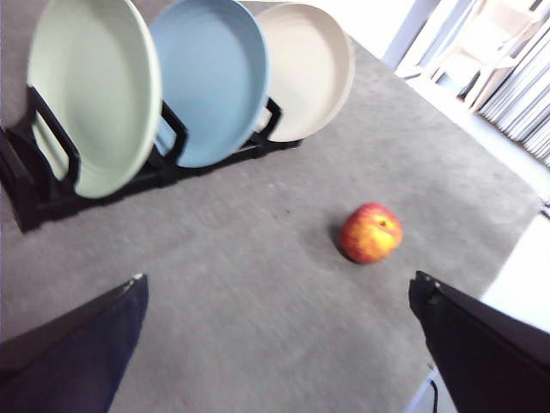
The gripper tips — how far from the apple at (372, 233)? 14.0 in.
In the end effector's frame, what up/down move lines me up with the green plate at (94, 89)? Up 1.7 in.
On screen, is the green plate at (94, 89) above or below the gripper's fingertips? Above.
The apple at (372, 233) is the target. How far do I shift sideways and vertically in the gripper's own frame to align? Right 4.3 in / down 4.9 in.
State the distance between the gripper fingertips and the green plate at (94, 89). 14.3 in.
